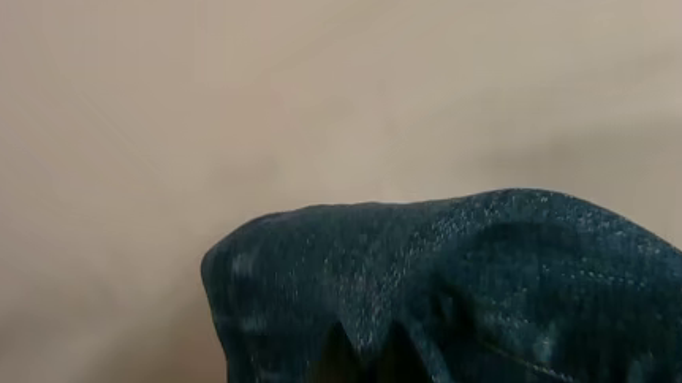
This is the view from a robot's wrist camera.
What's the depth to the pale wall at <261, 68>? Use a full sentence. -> From the lens, the pale wall at <261, 68> is about 21.5 cm away.
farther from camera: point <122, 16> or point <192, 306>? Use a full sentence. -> Between point <192, 306> and point <122, 16>, the one that lies farther from the camera is point <192, 306>.
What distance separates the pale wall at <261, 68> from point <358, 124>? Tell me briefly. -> Straight-line distance, the pale wall at <261, 68> to point <358, 124>: 5.0 cm.
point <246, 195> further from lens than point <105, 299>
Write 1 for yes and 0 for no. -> 0
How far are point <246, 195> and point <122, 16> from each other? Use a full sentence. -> The actual distance between point <246, 195> and point <122, 16> is close to 9.9 cm.
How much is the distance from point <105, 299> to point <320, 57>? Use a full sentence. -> Point <320, 57> lies at a distance from point <105, 299> of about 19.4 cm.
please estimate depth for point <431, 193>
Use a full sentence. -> From the viewpoint of this photo, point <431, 193> is 26.2 cm away.
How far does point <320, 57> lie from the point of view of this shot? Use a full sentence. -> As far as I can tell, point <320, 57> is 21.2 cm from the camera.
